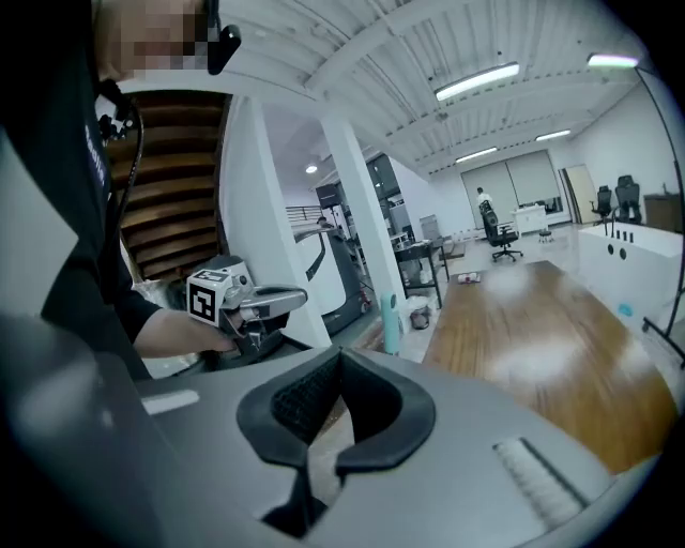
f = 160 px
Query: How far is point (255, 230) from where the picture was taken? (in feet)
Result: ~4.3 feet
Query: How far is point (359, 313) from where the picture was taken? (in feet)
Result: ~5.7 feet
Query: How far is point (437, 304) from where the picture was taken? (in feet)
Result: ~6.0 feet
